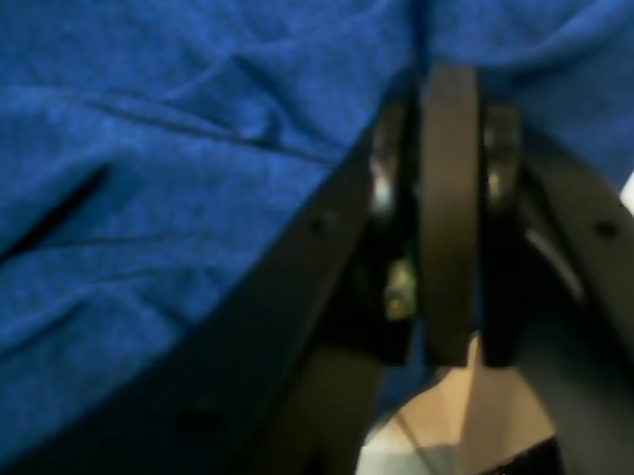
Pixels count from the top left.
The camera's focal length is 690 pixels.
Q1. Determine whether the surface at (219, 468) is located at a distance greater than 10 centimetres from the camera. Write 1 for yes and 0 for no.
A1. 0

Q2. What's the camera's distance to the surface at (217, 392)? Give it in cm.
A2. Around 6.5 centimetres.

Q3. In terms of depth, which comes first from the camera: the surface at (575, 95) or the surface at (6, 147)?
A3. the surface at (575, 95)

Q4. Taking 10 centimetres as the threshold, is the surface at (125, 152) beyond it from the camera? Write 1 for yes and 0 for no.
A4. 1

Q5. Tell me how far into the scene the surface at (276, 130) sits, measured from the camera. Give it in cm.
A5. The depth is 17.1 centimetres.

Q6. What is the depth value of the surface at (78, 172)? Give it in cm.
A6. It's roughly 17.2 centimetres from the lens.

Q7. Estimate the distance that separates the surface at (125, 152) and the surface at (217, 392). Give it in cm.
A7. Best guess: 11.3 centimetres.

